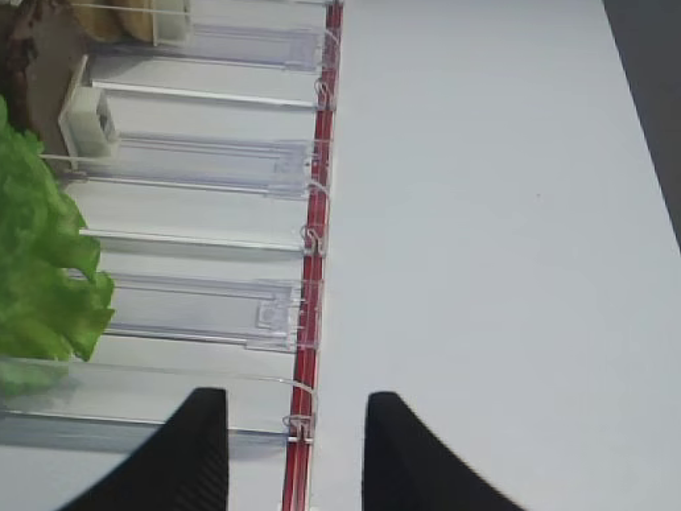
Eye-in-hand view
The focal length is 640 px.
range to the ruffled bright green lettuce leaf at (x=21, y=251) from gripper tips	18.0 centimeters
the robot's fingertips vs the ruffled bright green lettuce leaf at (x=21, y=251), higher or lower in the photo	lower
